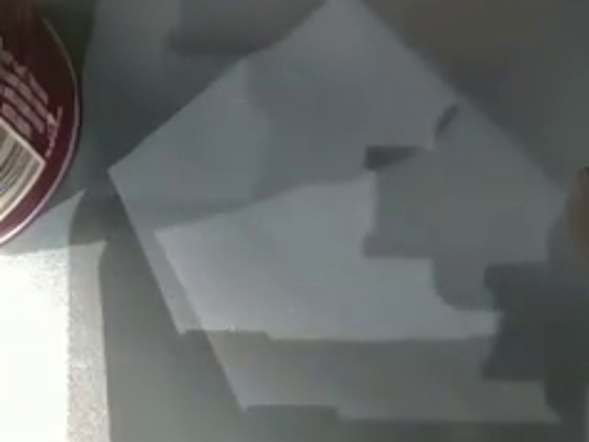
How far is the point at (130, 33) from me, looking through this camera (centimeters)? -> Approx. 19.8 cm.
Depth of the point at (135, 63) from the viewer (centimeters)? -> Approx. 19.7 cm.
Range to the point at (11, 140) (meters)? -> Approx. 0.155 m.
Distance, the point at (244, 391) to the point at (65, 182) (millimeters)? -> Approx. 65 mm.
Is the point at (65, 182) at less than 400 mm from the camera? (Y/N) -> Y.
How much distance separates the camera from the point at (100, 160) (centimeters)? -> Approx. 19.2 cm.
